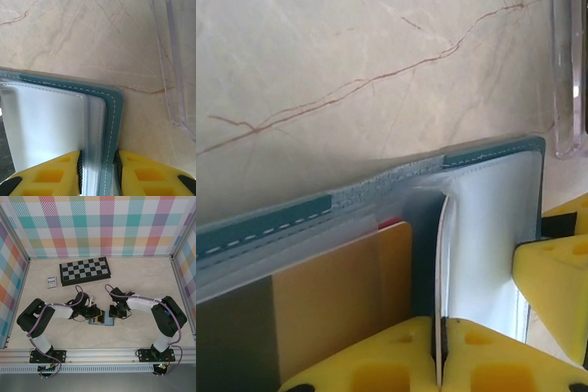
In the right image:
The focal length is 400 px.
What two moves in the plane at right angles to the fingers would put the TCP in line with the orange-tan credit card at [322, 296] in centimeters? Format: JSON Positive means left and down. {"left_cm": 2.5, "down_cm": -1.5}
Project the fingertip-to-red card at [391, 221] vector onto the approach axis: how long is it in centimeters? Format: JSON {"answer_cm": 1.7}
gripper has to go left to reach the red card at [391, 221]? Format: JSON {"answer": true}
